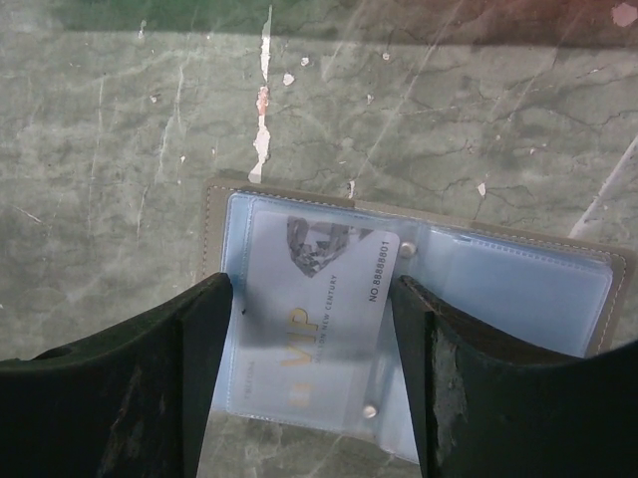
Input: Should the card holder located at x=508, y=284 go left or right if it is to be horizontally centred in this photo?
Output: left
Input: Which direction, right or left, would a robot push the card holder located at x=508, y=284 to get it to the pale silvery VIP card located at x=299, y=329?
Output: left
